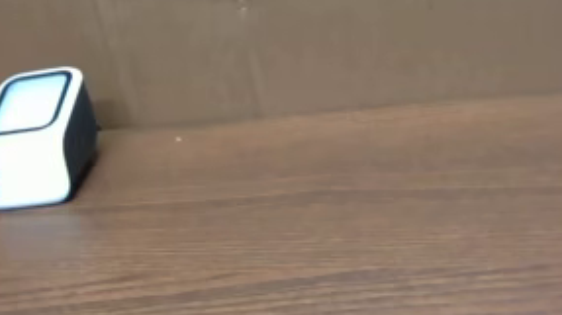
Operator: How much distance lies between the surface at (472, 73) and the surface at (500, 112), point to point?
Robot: around 1.9 inches
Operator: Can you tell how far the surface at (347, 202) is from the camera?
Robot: around 19.0 inches
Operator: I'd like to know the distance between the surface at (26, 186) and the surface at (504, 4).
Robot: around 17.7 inches
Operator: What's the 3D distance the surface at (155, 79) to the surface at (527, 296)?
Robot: around 17.2 inches
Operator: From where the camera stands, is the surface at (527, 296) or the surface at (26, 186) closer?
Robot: the surface at (527, 296)
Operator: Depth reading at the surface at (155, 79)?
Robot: around 26.2 inches
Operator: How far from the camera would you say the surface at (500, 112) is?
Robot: around 22.6 inches
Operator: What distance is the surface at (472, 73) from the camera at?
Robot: around 23.6 inches
